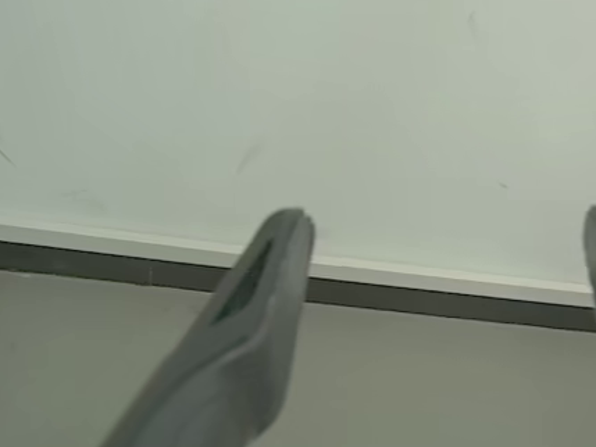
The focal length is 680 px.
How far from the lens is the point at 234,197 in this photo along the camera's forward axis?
0.77 metres

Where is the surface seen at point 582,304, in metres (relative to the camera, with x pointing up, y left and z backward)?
(-0.102, -0.347, -0.788)

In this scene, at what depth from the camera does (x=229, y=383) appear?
0.08 m

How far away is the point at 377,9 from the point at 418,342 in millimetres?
391

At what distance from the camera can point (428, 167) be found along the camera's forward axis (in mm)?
723

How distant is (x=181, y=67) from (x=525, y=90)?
0.35 metres

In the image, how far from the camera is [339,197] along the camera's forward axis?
757mm

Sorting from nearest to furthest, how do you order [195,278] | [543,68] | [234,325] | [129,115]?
1. [234,325]
2. [543,68]
3. [129,115]
4. [195,278]

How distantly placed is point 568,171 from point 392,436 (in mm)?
337

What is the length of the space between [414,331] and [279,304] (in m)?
0.75

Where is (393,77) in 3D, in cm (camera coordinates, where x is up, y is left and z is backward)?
(14.7, -9.6, -67.0)

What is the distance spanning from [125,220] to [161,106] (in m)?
0.15

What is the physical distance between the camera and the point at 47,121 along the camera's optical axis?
0.74m

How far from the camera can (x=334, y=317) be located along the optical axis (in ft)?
2.71

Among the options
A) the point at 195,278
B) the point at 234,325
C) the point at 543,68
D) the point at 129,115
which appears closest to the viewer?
the point at 234,325

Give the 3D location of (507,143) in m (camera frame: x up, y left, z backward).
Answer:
(0.084, -0.224, -0.696)

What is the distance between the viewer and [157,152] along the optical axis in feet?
2.46

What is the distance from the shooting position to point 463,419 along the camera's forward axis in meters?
0.71

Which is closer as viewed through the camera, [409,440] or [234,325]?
[234,325]

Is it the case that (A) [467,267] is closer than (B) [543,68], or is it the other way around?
(B) [543,68]

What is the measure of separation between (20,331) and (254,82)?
1.181 ft

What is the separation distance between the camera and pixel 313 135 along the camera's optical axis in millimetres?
718

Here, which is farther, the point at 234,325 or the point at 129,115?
the point at 129,115
